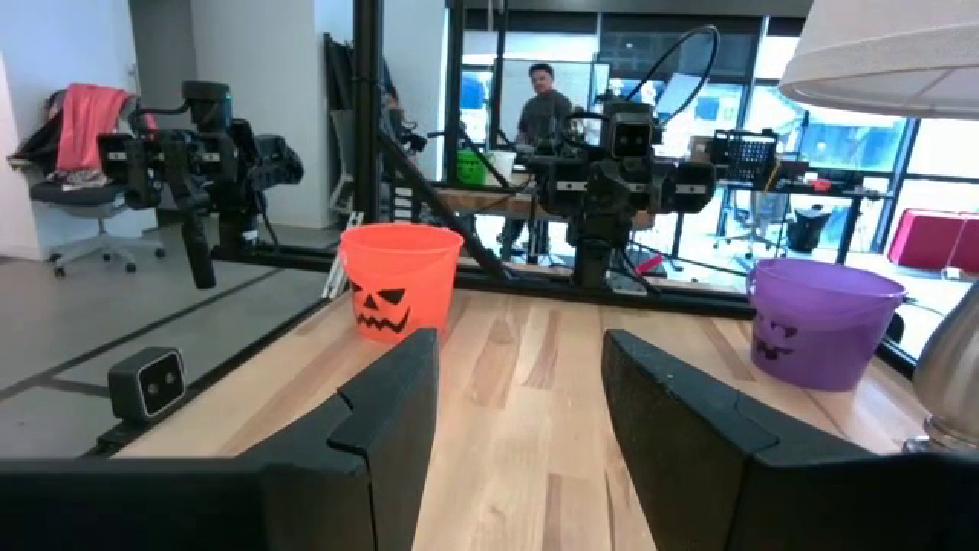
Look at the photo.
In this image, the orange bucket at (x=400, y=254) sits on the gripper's left.
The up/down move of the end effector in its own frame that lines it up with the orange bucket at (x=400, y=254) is 11.4 cm down.
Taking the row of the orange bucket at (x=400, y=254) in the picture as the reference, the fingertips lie below it.
